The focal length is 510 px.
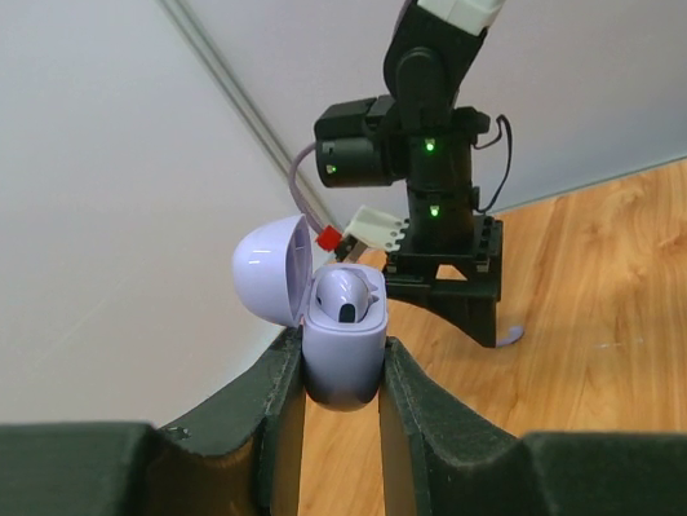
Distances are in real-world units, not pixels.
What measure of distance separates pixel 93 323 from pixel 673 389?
0.657 meters

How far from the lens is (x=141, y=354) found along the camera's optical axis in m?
0.709

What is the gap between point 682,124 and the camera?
2.191 ft

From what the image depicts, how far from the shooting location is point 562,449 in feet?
0.105

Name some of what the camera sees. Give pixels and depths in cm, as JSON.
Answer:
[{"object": "lavender charging case", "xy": [344, 352], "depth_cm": 11.3}]

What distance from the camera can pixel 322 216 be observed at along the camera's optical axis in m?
1.032

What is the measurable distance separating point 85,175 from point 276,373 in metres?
0.706

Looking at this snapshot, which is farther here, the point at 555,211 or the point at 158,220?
the point at 158,220

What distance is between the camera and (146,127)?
0.792m

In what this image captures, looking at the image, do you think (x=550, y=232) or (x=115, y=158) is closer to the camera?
(x=550, y=232)

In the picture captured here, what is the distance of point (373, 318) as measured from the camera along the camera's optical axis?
4.61 inches

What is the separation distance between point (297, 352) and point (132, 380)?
25.74 inches

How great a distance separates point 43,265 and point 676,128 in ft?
2.787

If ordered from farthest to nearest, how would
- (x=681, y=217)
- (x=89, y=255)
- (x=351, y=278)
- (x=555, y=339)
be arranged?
(x=89, y=255), (x=681, y=217), (x=555, y=339), (x=351, y=278)

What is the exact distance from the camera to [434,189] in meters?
0.408

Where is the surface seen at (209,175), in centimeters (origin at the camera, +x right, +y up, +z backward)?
(-22.8, 14.0, -86.6)

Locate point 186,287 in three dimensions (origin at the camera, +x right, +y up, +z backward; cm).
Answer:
(-24.5, -4.7, -78.6)

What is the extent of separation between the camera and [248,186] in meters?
0.924
